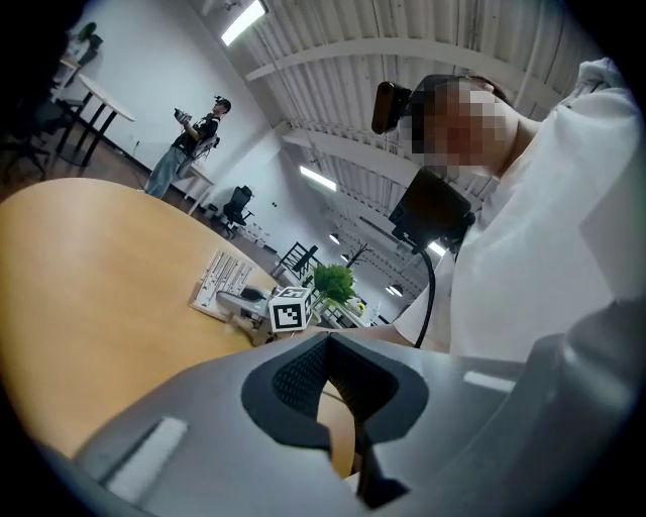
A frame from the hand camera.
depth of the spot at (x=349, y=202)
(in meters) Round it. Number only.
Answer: 4.2
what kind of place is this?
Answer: it's a big indoor workspace with white walls, a ribbed ceiling and long lights.
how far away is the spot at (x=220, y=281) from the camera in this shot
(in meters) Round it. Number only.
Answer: 0.3
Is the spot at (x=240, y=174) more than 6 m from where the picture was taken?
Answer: nope
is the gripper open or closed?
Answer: it looks open
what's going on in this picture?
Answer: a tilted wide-angle view from a gripper shows a person in a white top with head-mounted gear beside a light wood table, with a cube with a black-and-white marker, a green plant and another person standing further back.
